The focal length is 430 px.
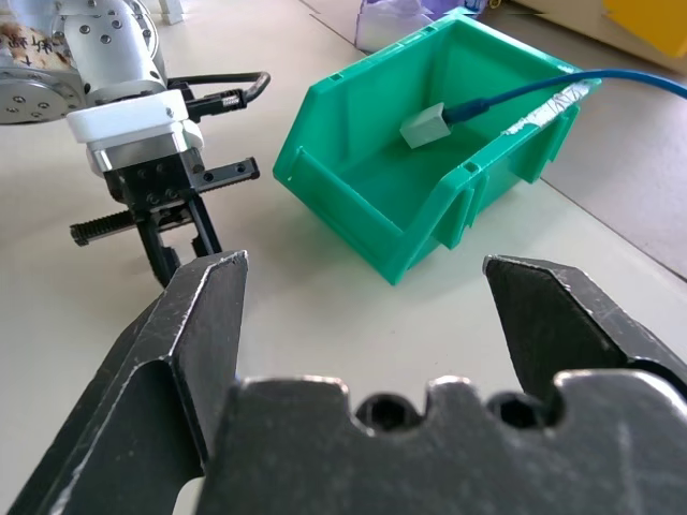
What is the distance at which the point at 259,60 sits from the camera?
0.472 m

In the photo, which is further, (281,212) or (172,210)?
(281,212)

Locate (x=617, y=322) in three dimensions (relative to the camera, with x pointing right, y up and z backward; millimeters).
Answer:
(44, -10, -65)

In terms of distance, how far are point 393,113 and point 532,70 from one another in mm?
107

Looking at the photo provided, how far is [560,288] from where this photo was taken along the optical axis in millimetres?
73

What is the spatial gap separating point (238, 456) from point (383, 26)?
1.516ft

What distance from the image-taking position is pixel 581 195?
34.3cm

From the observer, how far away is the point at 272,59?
474mm

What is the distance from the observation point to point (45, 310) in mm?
274

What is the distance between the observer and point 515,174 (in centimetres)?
32.4

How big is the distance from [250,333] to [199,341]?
0.206 m

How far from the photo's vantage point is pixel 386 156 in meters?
0.364

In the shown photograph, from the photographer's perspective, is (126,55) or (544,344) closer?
(544,344)

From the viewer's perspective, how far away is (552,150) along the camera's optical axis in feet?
1.003

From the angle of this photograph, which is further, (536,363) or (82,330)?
(82,330)

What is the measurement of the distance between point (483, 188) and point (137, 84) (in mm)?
209

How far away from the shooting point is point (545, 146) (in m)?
0.301

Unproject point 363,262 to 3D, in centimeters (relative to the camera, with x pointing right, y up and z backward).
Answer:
(1.8, -0.5, -30.3)

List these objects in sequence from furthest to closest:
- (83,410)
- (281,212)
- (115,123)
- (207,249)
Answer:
(281,212) > (207,249) > (115,123) > (83,410)

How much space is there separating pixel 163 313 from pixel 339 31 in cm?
52.6

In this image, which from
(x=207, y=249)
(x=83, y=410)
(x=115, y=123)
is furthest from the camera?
(x=207, y=249)

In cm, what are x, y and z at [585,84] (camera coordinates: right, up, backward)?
(16.7, 11.5, -28.4)

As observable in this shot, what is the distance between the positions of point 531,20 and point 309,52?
279 millimetres
